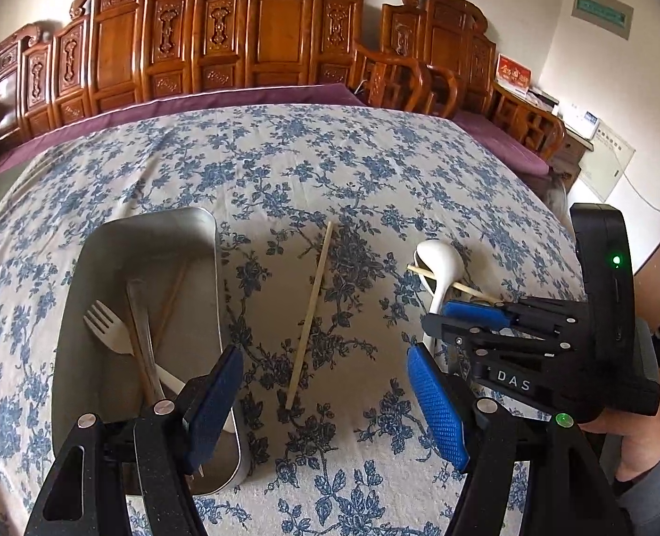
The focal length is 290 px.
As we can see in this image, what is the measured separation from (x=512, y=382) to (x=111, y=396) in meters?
0.262

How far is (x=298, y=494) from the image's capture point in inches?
5.53

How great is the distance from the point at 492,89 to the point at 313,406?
5.623 feet

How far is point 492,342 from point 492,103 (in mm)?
1628

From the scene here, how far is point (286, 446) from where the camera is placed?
0.161 meters

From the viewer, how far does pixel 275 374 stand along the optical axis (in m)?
0.194

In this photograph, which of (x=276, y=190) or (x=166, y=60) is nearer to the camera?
(x=276, y=190)

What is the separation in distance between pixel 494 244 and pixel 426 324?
0.203 meters

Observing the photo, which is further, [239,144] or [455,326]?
[239,144]

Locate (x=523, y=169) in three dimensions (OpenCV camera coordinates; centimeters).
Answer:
(74.6, -38.7, 89.4)

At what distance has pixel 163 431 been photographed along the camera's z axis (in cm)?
6.1

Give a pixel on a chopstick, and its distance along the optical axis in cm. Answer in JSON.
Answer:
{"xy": [310, 312], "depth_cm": 23.0}

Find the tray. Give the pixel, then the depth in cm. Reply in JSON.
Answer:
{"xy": [199, 288], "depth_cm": 22.8}

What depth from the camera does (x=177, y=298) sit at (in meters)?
0.218

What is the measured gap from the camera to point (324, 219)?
12.09 inches

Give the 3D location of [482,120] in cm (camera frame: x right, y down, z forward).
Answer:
(73.8, -71.7, 113.7)

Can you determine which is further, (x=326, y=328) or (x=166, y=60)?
(x=166, y=60)

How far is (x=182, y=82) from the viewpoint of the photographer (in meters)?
0.882

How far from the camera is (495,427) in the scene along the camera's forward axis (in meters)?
0.062
